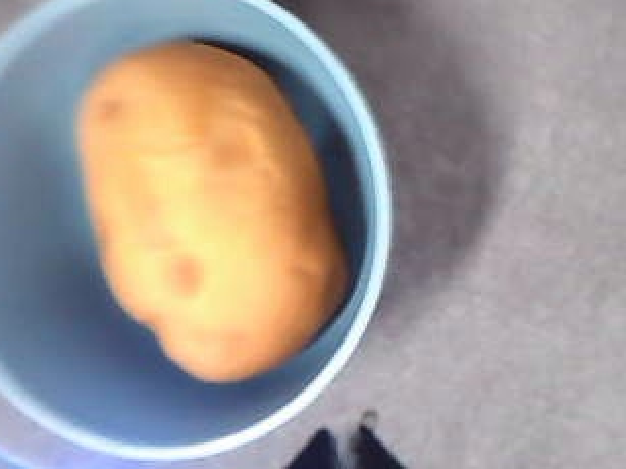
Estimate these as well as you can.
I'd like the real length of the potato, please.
around 0.091 m

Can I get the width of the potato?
around 0.061 m

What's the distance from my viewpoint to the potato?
around 0.231 m

